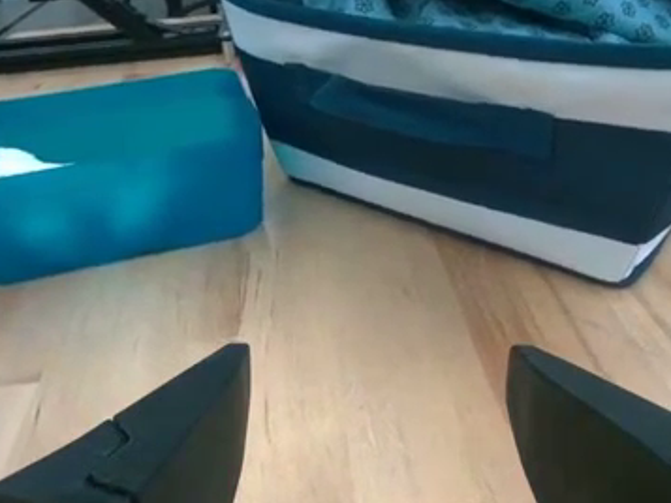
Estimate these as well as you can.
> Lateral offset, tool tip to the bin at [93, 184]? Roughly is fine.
14 cm to the left.
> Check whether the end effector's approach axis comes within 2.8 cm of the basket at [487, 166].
Nope.
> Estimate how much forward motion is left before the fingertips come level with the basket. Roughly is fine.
About 20 cm.
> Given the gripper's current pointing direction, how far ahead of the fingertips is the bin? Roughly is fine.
About 22 cm.
